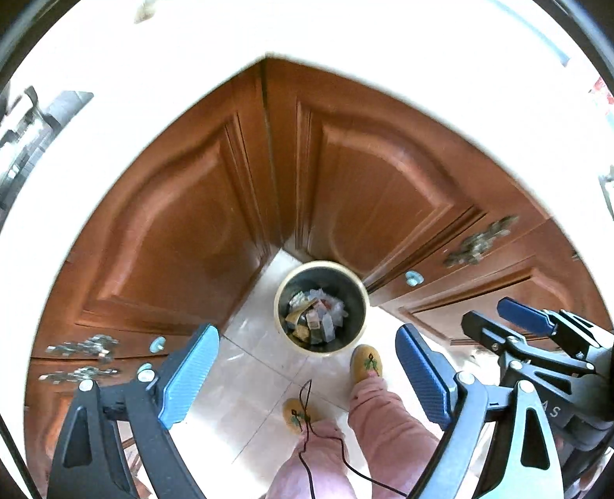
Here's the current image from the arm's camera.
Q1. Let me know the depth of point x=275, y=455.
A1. 575 mm

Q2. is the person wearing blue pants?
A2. no, the pants are pink.

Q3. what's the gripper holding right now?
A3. nothing

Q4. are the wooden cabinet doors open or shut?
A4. shut

